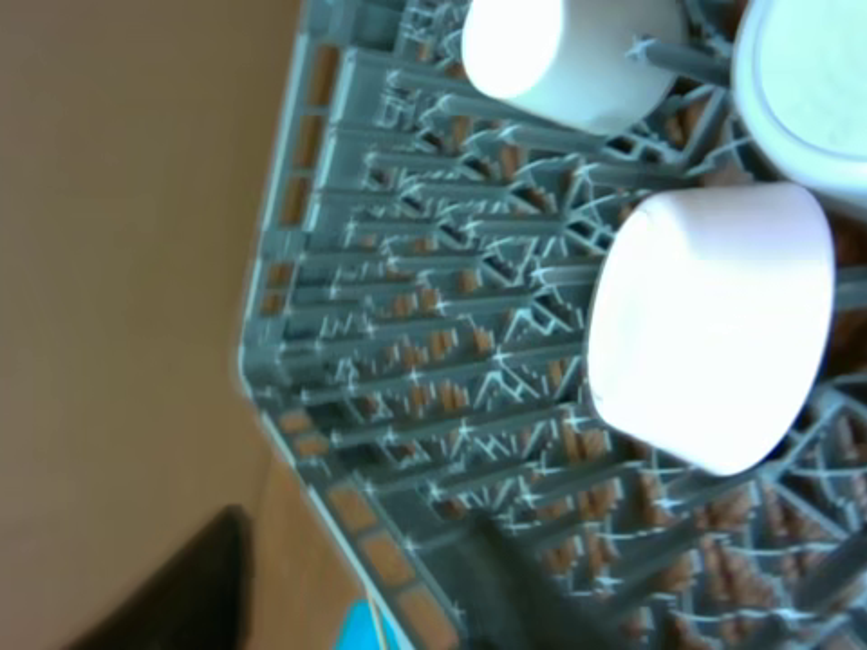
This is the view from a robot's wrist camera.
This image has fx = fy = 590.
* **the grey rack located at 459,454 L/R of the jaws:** Right.
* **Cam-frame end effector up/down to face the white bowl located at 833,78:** Up.
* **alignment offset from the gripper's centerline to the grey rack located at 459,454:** 0.08 m right and 0.21 m down.
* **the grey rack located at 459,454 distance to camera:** 0.46 m.
